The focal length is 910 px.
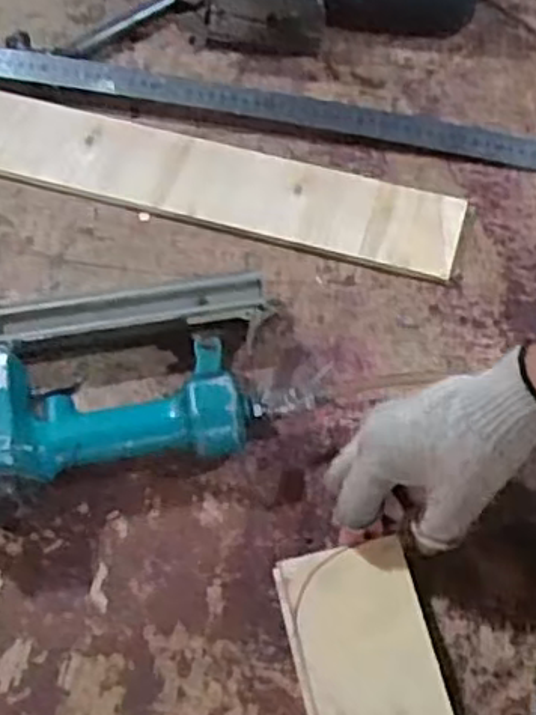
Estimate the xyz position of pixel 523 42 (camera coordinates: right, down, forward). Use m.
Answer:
(0.234, -0.288, 0.812)

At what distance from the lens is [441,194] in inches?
28.41

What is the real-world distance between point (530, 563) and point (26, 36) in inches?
24.46

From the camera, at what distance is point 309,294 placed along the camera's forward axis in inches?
27.42

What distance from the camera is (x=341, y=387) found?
65.5 cm

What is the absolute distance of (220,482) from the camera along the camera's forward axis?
632 mm

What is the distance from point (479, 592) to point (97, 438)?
26.9cm

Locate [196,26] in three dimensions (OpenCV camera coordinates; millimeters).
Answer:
(-64, -303, 833)

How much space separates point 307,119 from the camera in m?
0.762

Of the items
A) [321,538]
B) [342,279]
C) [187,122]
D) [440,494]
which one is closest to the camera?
[440,494]

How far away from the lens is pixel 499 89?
0.786 metres

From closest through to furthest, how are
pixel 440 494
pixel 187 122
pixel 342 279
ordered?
pixel 440 494 → pixel 342 279 → pixel 187 122

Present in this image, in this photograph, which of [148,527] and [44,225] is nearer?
[148,527]

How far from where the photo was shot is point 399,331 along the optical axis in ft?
2.216

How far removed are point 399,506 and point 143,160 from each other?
0.362m

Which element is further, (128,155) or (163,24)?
(163,24)

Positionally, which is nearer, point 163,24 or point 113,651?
point 113,651

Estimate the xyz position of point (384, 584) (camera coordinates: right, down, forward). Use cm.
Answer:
(7.5, 14.4, 57.3)

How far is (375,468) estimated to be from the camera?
543 millimetres

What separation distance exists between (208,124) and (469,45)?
0.250 meters

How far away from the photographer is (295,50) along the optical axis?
81.2 centimetres

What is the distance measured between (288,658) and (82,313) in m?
0.280

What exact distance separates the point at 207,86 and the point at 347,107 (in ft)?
0.406
